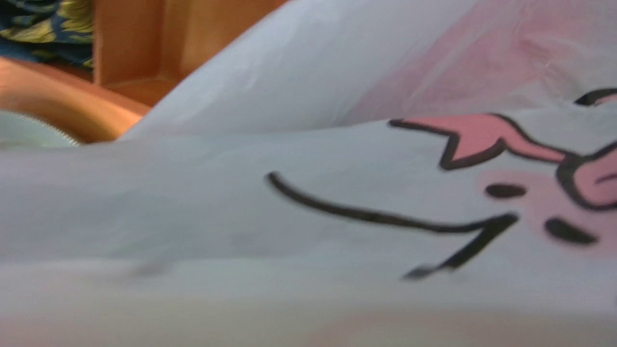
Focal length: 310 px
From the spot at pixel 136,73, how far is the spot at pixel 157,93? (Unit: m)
~0.019m
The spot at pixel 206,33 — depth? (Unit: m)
~0.176m
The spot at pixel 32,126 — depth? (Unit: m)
~0.216m
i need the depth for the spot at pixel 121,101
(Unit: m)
~0.155m
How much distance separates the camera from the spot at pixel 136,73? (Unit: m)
~0.173m
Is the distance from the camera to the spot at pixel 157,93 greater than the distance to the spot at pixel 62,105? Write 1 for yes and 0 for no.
0
